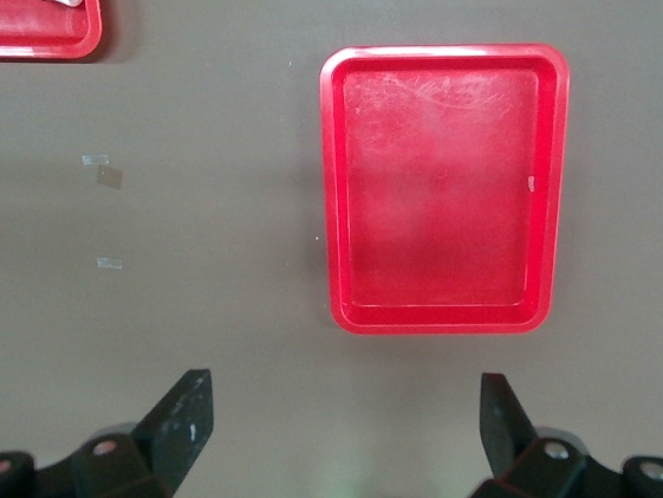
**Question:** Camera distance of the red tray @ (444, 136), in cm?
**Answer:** The camera is 52.5 cm from the red tray @ (444, 136).

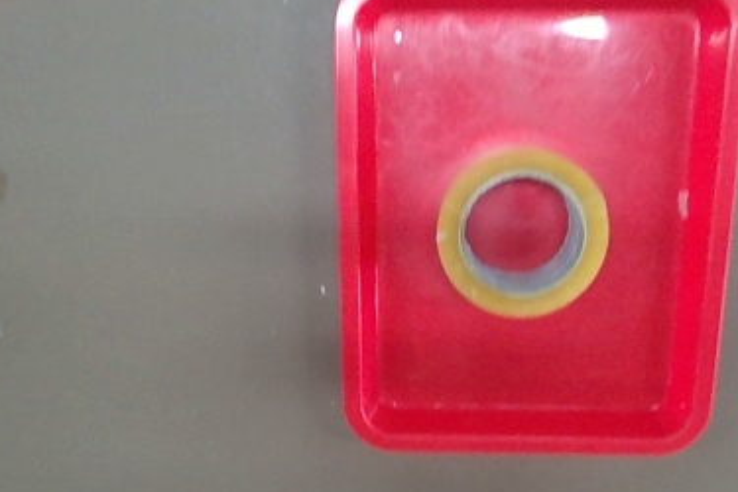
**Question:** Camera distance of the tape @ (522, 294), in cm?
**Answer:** The camera is 50.5 cm from the tape @ (522, 294).

